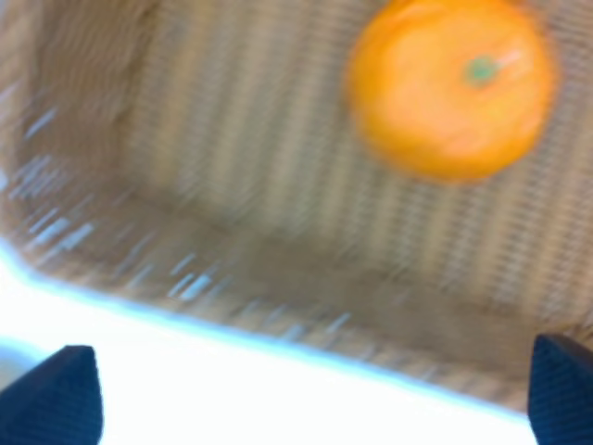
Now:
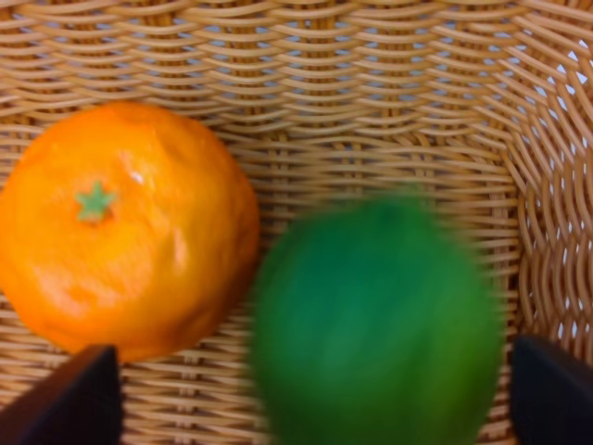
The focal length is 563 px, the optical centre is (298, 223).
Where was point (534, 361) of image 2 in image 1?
on the gripper
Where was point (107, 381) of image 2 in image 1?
on the gripper
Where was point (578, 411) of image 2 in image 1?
on the gripper
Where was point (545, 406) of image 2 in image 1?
on the gripper
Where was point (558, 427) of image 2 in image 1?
on the gripper
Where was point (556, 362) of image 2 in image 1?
on the gripper
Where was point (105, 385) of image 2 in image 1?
on the gripper
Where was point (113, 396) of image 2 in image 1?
on the gripper
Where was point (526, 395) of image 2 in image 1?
on the gripper
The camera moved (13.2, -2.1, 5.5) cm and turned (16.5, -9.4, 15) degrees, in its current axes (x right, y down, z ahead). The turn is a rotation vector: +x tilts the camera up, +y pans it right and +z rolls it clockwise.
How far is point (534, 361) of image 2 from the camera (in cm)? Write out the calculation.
Match in image 1: it moves with the camera, so can't triangulate
Estimated depth ≈ 11.1 cm
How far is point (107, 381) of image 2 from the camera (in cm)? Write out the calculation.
Match in image 1: it moves with the camera, so can't triangulate
Estimated depth ≈ 11.9 cm
